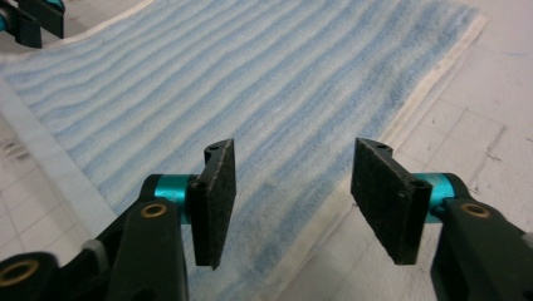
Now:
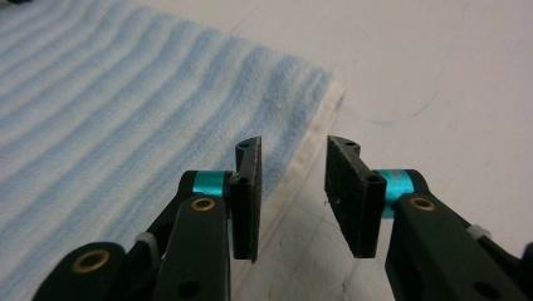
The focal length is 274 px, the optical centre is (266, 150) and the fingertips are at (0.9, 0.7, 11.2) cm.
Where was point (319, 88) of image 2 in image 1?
[457, 30]
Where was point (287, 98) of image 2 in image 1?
[422, 43]
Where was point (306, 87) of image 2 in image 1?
[446, 28]
